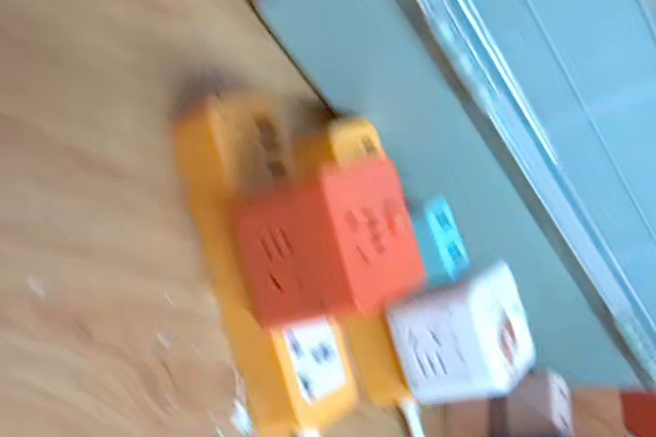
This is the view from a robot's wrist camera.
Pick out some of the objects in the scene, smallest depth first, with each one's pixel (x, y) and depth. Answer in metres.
orange power strip: [230, 148], 0.330 m
white cube adapter: [469, 338], 0.359 m
orange power strip: [367, 339], 0.403 m

